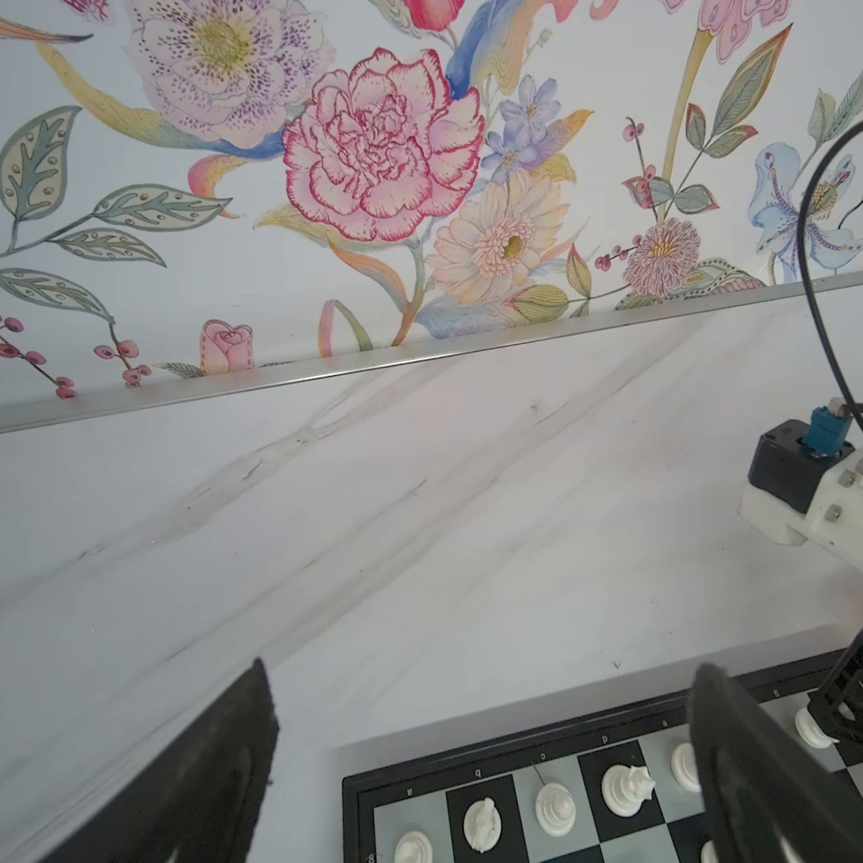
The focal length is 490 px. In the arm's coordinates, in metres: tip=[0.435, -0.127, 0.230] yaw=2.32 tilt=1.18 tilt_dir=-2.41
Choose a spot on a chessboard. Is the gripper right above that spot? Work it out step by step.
Chessboard: at (420, 795)
Going straight down, the gripper lands at: (463, 802)
Error right in the picture ~ -0.021 m
Error up in the picture ~ 0.003 m
Picture right, in the arm's axes = (cos(yaw), sin(yaw)) = (cos(2.32), sin(2.32)) = (-0.681, 0.732)
Picture up, in the arm's axes = (-sin(yaw), cos(yaw)) = (-0.732, -0.681)
Move = error right * picture right + error up * picture up = -0.021 * (-0.681, 0.732) + 0.003 * (-0.732, -0.681) = (0.012, -0.017) m
Goal = tip + move = (0.435, -0.127) + (0.012, -0.017) = (0.447, -0.144) m
Length of the move = sqrt(0.012**2 + (-0.017)**2) = 0.021 m
Lined up (within 0.02 m)? 0.021 >= 0.02, so no
